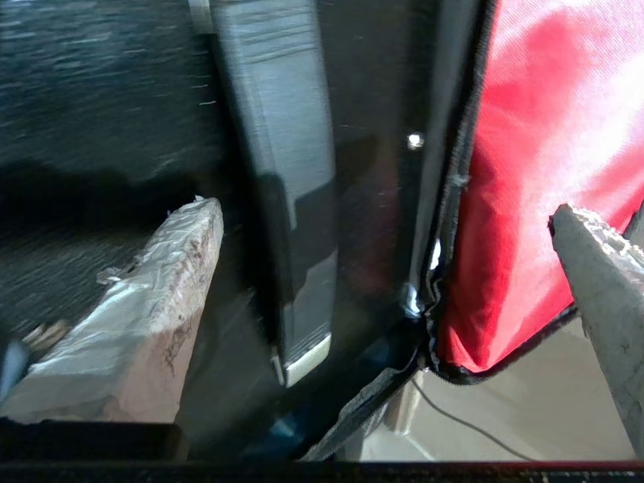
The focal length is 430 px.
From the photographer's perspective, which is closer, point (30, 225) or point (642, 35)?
point (30, 225)

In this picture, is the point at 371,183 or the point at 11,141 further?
the point at 371,183

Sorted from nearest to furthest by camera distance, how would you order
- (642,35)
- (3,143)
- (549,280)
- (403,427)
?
1. (3,143)
2. (642,35)
3. (549,280)
4. (403,427)

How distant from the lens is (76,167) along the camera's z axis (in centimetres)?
10.7

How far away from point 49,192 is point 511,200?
176 millimetres

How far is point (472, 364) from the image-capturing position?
24.8 centimetres

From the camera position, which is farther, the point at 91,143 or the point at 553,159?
the point at 553,159

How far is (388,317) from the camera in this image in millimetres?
248

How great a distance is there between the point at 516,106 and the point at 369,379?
174 millimetres

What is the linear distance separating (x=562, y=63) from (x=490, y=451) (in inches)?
19.16

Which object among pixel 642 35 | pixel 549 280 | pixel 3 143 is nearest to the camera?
pixel 3 143

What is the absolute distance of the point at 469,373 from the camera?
0.249 meters

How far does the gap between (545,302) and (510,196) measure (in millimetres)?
91

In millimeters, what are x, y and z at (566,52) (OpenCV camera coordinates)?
(97, -75, 163)

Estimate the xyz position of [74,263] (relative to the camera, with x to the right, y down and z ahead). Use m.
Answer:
(-0.066, 0.006, 0.119)

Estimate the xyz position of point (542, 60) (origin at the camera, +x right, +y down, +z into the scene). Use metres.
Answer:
(0.087, -0.072, 0.163)

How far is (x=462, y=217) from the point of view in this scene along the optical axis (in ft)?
0.686

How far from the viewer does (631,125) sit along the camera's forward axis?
202mm

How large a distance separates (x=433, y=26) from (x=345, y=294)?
0.394 ft

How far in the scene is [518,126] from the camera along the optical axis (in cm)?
17.9

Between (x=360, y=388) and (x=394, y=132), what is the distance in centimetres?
16.2

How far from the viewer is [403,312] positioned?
0.256 metres

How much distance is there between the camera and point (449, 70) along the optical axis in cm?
16.1
